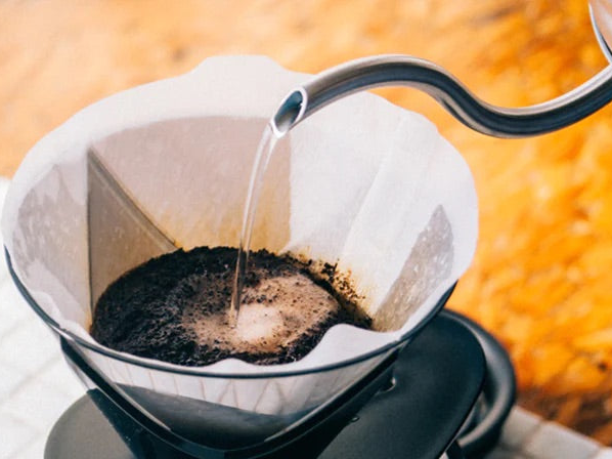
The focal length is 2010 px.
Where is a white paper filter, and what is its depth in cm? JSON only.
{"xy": [200, 193], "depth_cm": 54.0}
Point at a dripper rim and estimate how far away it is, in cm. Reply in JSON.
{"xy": [230, 359], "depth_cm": 47.1}
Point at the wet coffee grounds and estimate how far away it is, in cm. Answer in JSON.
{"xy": [202, 306], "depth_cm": 52.5}
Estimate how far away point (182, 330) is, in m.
0.52
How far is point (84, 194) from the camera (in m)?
0.52
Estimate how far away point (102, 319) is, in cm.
52.5
